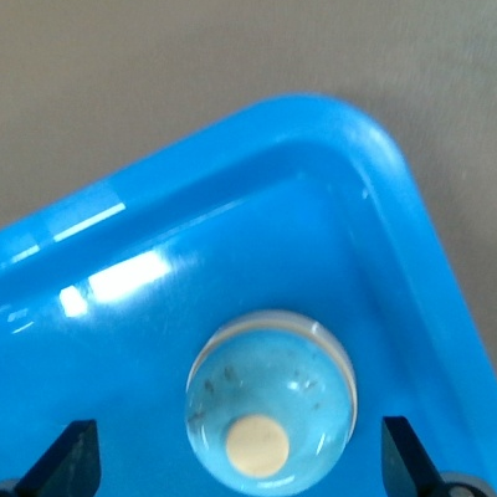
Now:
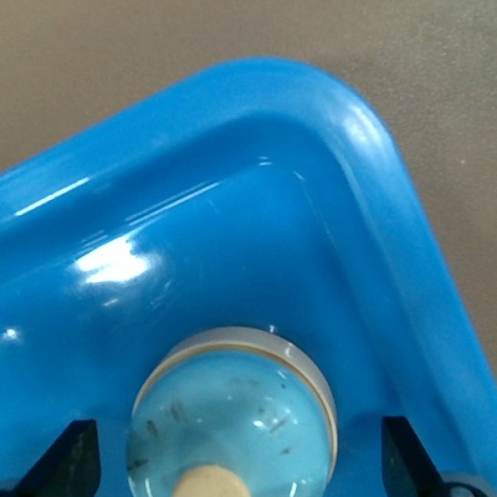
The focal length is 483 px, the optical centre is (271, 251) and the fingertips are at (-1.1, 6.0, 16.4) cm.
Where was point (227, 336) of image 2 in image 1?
[266, 316]
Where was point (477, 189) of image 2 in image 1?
[476, 198]
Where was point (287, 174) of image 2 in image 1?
[317, 187]
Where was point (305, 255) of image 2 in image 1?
[331, 252]
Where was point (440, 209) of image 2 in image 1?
[444, 215]
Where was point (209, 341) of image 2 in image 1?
[251, 320]
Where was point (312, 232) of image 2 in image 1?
[338, 234]
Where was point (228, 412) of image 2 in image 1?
[269, 375]
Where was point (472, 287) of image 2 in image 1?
[472, 281]
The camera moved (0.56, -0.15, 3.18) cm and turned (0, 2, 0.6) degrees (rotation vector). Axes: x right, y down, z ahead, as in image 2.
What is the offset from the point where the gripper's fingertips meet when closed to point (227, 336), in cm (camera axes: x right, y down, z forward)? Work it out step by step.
In image 1: (266, 316)
Lens distortion: small
Corrected for the turn = (266, 316) rotated by (0, -2, -0.6) degrees = (250, 316)
Disparity in x = 250 - 227 = 23 px
Pixels from centre = 250 - 271 = -21 px
Depth = (focal length * move right - pixels from centre * move ahead) / disparity = (483 * 0.56 - (-21) * 3.18) / 23 = (270.48 - (-66.78)) / 23 = 337.26 / 23 = 14.7 cm
Right of the camera = (x - centre x) * depth / focal length = (227 - 271) * 14.7 / 483 = -1.3 cm
Down from the camera = (y - centre y) * depth / focal length = (336 - 251) * 14.7 / 483 = 2.6 cm
Offset = (right, down, depth) - fingertips = (-1.3, 2.6, 14.7) - (-1.1, 6.0, 16.4) = (-0.2, -3.4, -1.7) cm
Between the fingers? no
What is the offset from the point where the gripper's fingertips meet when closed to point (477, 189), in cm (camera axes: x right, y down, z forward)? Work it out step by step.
In image 1: (476, 198)
Lens distortion: small
Corrected for the turn = (476, 198) rotated by (0, -2, -0.6) degrees = (456, 197)
Disparity in x = 456 - 477 = -21 px
Pixels from centre = 456 - 271 = 185 px
Depth = (focal length * move right - pixels from centre * move ahead) / disparity = (483 * 0.56 - 185 * 3.18) / (-21) = (270.48 - 588.3) / (-21) = -317.82 / (-21) = 15.1 cm
Right of the camera = (x - centre x) * depth / focal length = (477 - 271) * 15.1 / 483 = 6.4 cm
Down from the camera = (y - centre y) * depth / focal length = (189 - 251) * 15.1 / 483 = -1.9 cm
Offset = (right, down, depth) - fingertips = (6.4, -1.9, 15.1) - (-1.1, 6.0, 16.4) = (7.5, -7.9, -1.3) cm
Between the fingers? no
